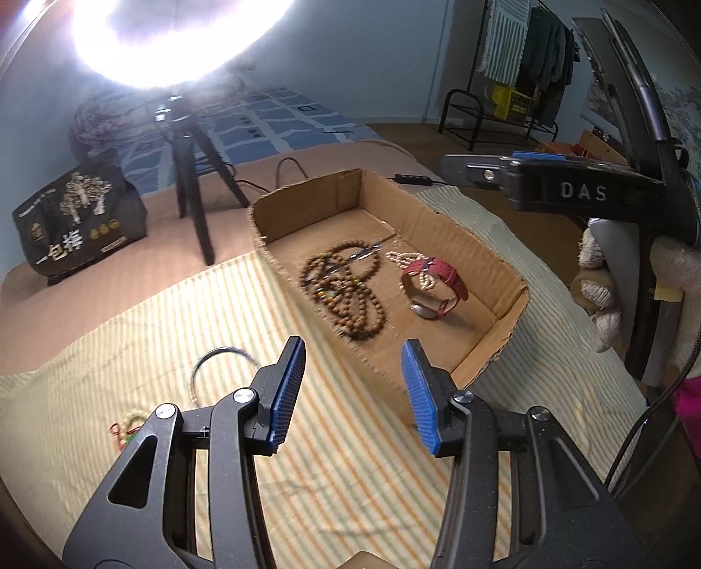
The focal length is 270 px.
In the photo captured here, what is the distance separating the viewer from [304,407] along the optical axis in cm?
19.8

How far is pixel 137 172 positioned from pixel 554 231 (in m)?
1.60

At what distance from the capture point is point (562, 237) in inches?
39.43

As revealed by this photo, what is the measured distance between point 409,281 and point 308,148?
0.41 m

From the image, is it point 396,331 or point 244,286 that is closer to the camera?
point 396,331

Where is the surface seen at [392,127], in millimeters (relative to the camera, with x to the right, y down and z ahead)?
(296, -1060, 1694)

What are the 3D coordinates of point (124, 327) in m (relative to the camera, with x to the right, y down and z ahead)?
(-0.252, 0.057, 0.218)

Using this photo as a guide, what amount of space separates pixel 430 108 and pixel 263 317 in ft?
7.19

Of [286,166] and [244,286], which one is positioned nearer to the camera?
[244,286]

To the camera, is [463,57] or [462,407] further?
[463,57]

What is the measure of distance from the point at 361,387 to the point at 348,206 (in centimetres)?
24.3

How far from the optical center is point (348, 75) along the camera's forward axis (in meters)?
1.37

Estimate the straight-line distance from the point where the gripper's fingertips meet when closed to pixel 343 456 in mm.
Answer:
112

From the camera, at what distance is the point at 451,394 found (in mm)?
77

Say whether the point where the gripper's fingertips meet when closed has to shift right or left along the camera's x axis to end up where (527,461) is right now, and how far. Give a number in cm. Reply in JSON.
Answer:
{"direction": "right", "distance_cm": 4.8}

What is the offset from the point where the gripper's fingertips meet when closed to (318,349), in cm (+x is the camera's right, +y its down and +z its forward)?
(-2.9, 3.1, 10.3)

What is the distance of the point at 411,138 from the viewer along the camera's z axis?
5.134 ft

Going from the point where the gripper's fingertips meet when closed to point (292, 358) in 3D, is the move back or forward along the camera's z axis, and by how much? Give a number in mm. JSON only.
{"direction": "back", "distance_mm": 30}

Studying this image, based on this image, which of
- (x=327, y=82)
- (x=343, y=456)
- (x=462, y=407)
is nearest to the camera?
(x=462, y=407)

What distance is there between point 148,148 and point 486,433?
0.96m

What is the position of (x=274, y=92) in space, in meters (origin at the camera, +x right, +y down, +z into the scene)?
(-0.376, -0.909, 1.072)

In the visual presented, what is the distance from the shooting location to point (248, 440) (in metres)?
0.06

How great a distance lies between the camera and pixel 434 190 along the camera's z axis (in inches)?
17.16

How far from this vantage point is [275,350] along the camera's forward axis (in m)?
0.23

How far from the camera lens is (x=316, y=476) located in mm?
161

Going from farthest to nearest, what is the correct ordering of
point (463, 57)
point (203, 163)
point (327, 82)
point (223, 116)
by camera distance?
point (463, 57)
point (327, 82)
point (223, 116)
point (203, 163)

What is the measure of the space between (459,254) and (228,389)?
26.9 centimetres
